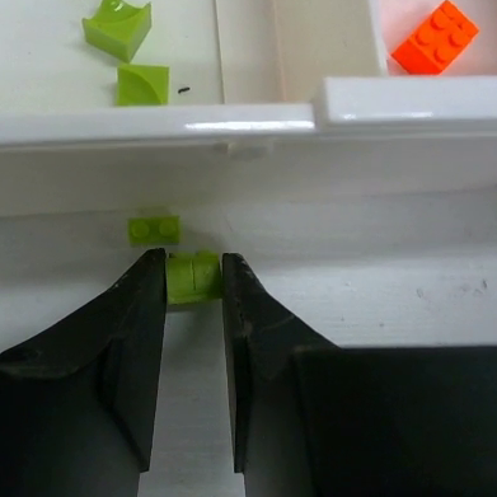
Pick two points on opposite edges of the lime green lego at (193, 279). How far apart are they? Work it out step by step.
Actual size ~ 1.5 cm
Edges: (191, 254), (195, 303)
Size in pixels = sqrt((195 - 191)**2 + (303 - 254)**2) = 49 px
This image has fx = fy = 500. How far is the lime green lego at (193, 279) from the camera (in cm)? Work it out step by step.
Distance = focal length * actual size / size in pixels = 500 * 1.5 / 49 = 15.3 cm
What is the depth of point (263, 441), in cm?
5.8
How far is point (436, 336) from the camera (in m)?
0.161
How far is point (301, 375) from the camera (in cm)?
3.4
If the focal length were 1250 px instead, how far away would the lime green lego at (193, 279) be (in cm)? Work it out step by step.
Distance = focal length * actual size / size in pixels = 1250 * 1.5 / 49 = 38.3 cm
